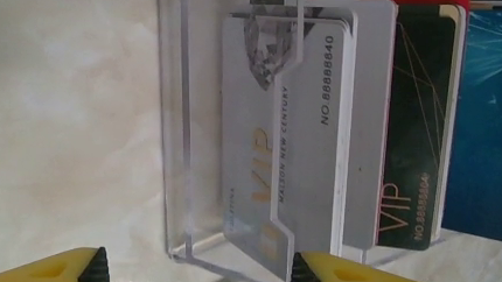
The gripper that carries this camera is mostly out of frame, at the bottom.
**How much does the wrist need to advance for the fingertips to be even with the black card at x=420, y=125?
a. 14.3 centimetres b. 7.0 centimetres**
b

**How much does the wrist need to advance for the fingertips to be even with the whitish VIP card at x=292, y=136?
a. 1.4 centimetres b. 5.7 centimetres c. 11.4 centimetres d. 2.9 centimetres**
b

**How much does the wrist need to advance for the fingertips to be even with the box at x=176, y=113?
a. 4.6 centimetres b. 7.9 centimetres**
b

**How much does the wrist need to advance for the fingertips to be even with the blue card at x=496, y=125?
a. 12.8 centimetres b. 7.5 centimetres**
b

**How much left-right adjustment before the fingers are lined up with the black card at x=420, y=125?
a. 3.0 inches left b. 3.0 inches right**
b

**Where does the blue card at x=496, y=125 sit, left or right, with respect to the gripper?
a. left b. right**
b

